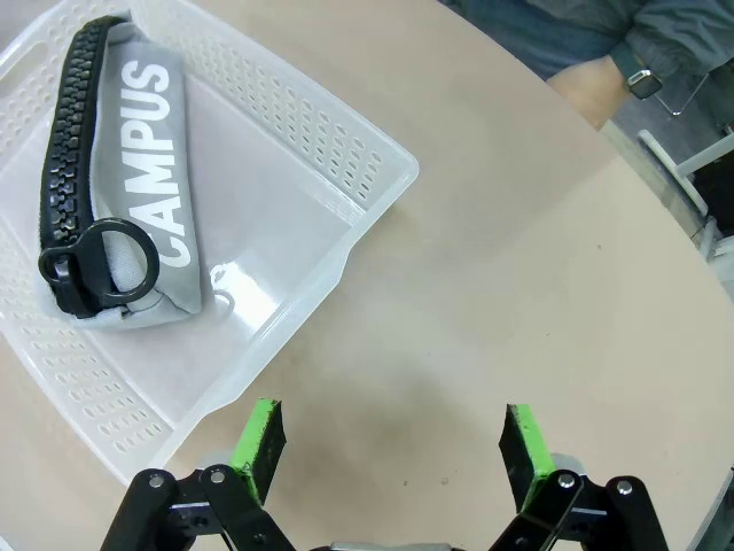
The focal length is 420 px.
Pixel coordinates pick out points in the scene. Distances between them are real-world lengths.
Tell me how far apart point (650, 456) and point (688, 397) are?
54 mm

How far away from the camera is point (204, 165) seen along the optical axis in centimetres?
26.7

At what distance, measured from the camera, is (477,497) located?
0.760ft

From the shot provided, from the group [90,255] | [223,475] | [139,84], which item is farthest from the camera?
[139,84]

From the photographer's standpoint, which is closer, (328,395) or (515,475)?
(515,475)

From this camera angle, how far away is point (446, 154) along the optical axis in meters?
0.268

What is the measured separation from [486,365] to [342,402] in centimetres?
9.0

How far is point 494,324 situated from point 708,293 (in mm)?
193

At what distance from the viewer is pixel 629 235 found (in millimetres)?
258

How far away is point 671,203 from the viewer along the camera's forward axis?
1.007 m

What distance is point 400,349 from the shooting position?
0.812ft

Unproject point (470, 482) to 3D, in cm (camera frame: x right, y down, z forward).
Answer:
(6.8, 11.9, 23.3)

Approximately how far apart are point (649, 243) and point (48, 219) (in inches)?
14.78

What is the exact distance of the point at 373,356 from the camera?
0.810ft

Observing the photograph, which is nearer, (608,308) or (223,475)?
(223,475)

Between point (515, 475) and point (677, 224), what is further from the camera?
point (677, 224)

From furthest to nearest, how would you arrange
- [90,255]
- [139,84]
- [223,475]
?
[139,84], [90,255], [223,475]

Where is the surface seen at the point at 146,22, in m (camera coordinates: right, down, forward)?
(-0.156, -0.194, 0.233)

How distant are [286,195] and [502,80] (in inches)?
7.25

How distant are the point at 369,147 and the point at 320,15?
17.1 cm

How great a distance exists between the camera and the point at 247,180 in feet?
0.866

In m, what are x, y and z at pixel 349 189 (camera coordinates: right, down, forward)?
(-0.007, -0.061, 0.255)

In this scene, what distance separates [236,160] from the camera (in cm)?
26.6
